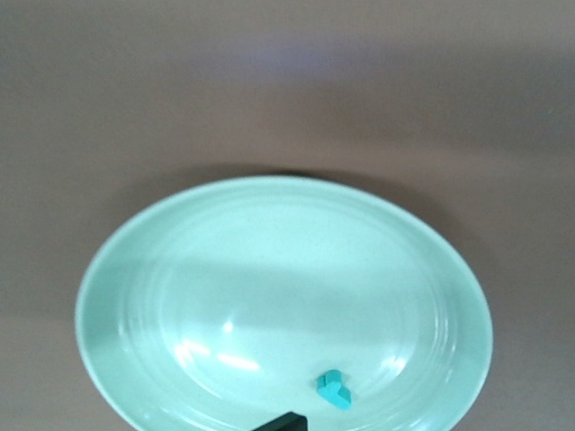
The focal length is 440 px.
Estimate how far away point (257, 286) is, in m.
0.21
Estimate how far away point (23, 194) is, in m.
0.19
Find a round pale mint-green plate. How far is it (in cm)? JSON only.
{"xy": [244, 288], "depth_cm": 21.4}
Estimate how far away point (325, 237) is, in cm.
19.6
